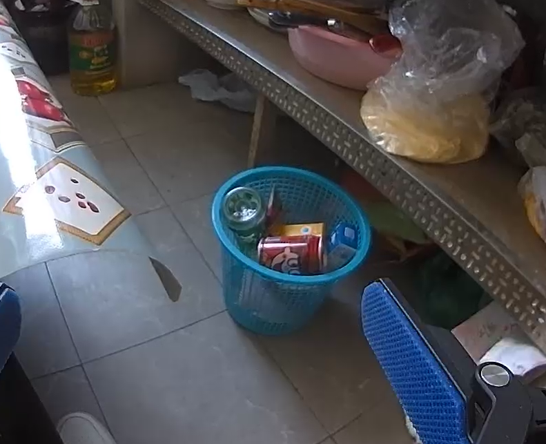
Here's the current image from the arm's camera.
distance camera to the surface at <259, 54>: 73.0 centimeters.
depth to the surface at <177, 123>: 115.9 centimeters.
measured depth of the surface at <131, 127>: 111.0 centimeters.
the surface at <448, 246> distance from viewpoint: 51.2 centimeters.
